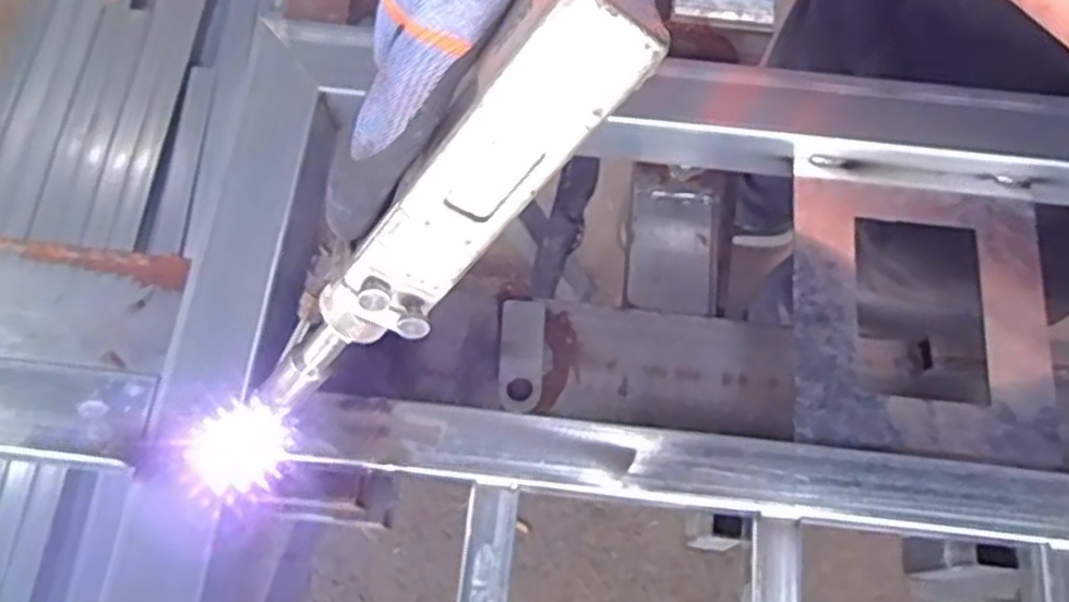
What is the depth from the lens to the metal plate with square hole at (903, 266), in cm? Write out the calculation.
Edges: (932, 191), (932, 455)
Actual size parallel to the image plane ~ 12.7 cm
Apparent size = 455 - 191 = 264 px
Focal length ~ 820 px
Depth = focal length * actual size / apparent size = 820 * 12.7 / 264 = 39.4 cm
